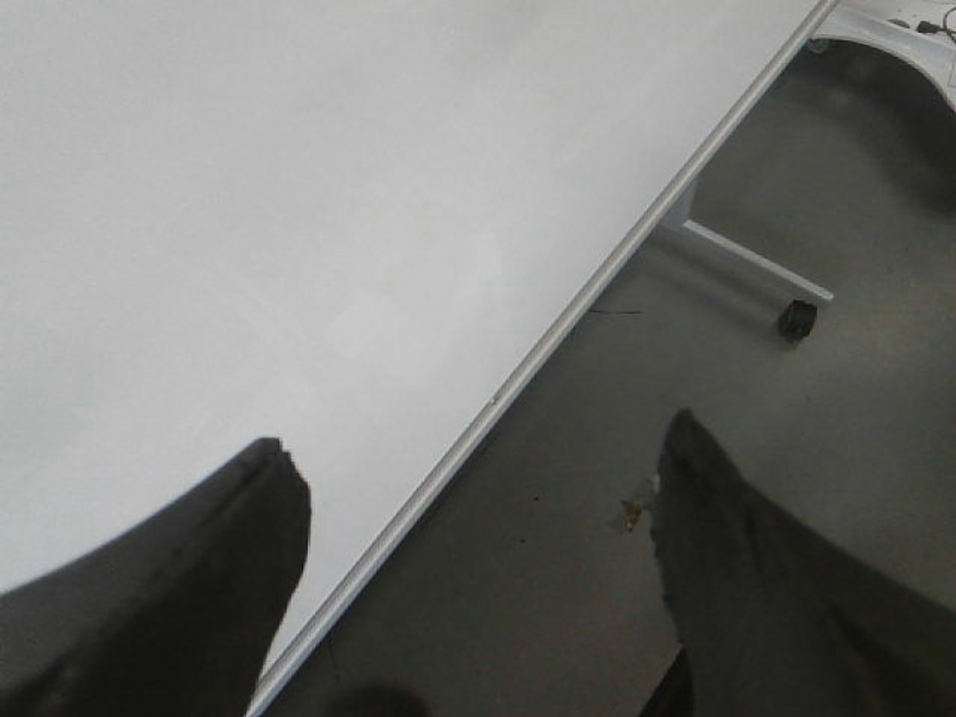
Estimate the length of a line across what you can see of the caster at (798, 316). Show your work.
Real size ≈ 6.7 cm
Edge pixels: (788, 337), (805, 303)
Size in pixels = sqrt((805 - 788)^2 + (337 - 303)^2) = 38 px
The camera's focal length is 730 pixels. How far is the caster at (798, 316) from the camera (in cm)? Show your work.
Depth = focal length * real size / size in pixels = 730 * 6.7 / 38 = 128.7 cm
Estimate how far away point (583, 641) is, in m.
1.084
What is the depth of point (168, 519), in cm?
8.8
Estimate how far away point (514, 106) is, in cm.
48.3
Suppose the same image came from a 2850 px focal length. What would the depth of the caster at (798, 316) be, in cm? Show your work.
Depth = focal length * real size / size in pixels = 2850 * 6.7 / 38 = 502.5 cm
